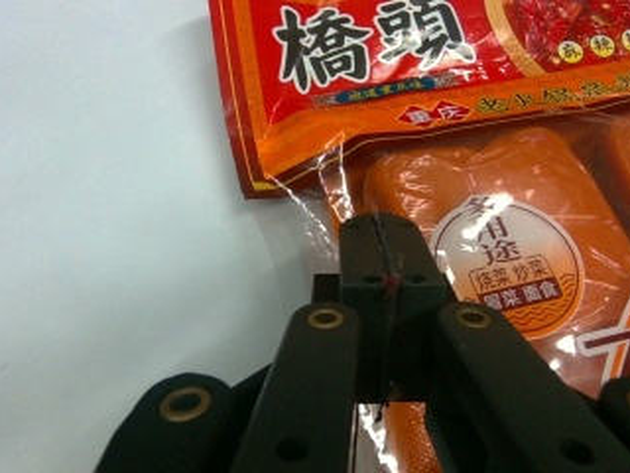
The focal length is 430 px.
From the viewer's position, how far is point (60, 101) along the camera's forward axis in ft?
0.499

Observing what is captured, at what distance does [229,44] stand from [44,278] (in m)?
0.092

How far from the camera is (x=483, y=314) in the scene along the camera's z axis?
2.73 inches

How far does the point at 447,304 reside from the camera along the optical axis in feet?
0.239

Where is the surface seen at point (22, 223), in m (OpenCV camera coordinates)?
(-0.088, -0.004, 0.132)

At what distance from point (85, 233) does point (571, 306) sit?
132 mm

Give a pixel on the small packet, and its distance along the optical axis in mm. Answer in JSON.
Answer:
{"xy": [467, 60], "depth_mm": 141}

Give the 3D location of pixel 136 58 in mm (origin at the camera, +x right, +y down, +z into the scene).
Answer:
(-65, -66, 160)

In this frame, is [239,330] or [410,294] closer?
[410,294]

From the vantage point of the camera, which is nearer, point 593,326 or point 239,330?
point 593,326

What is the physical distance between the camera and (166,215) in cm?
13.1

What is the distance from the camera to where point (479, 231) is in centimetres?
9.0

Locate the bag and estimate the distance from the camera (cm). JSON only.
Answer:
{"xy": [548, 245], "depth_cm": 9.3}

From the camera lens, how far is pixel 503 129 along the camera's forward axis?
4.49 inches

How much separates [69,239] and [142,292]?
3.0 centimetres

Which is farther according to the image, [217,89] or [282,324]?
[217,89]

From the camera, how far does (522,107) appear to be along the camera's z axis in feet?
0.424

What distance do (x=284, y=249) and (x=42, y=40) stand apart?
0.129 meters

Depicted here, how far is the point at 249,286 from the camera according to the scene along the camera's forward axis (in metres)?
0.121
